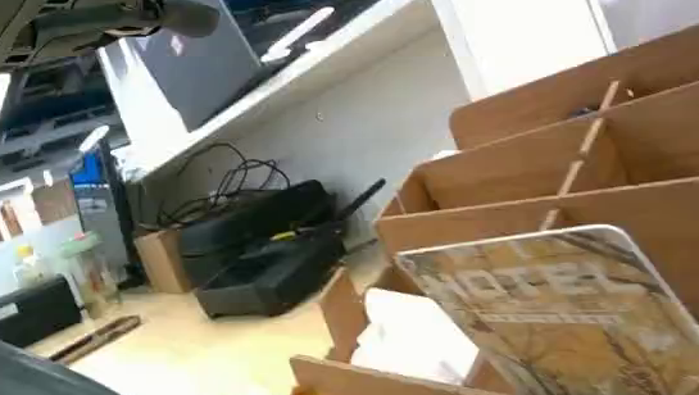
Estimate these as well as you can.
[request] Depth estimate for the surface at 522,245, please.
a: 4.7cm
b: 9.8cm
c: 2.2cm
[reply] b
[request] Depth estimate for the surface at 671,269, please.
a: 17.5cm
b: 27.0cm
[reply] a
[request] Depth estimate for the surface at 659,389, please.
a: 6.8cm
b: 10.7cm
[reply] b
[request] Depth estimate for the surface at 680,352, please.
a: 9.6cm
b: 5.5cm
c: 16.8cm
d: 3.2cm
[reply] a
